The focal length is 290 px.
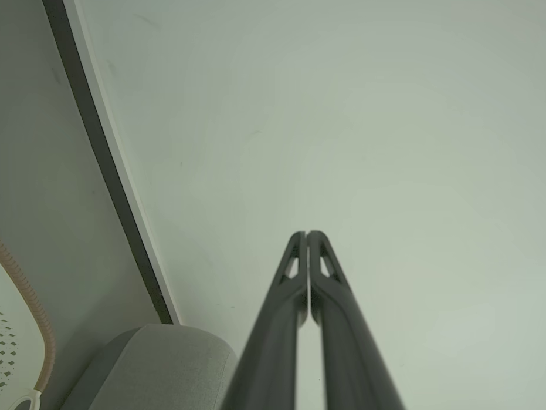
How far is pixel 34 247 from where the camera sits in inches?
21.49

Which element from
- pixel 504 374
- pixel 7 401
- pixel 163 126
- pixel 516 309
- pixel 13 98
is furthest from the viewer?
pixel 504 374

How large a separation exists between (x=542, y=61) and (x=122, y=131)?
0.864 meters

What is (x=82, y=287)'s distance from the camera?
65.4 cm

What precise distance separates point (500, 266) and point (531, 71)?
49.3cm

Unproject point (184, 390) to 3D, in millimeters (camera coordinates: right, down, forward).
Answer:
(-174, 366, 561)

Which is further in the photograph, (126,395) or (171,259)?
(171,259)

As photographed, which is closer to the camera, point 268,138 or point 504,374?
point 268,138

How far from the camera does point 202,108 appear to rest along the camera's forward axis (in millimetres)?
618

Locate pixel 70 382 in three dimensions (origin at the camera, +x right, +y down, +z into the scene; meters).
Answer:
(-0.426, 0.373, 0.606)

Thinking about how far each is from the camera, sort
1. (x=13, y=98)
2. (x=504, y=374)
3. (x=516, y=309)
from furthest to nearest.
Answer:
1. (x=504, y=374)
2. (x=516, y=309)
3. (x=13, y=98)

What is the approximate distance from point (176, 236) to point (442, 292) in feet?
2.505

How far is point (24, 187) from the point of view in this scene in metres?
0.531

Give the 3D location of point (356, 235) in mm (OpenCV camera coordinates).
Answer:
(215, 79, 718)

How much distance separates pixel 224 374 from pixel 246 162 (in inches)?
18.20

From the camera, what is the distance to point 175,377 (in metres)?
0.585

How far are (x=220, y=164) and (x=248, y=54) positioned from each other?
23.7cm

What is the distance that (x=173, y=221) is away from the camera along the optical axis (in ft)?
2.511

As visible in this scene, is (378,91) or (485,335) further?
(485,335)

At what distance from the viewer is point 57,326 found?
0.585 meters

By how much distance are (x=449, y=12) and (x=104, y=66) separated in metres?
0.661

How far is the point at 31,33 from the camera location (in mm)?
536

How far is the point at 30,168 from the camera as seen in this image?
543mm
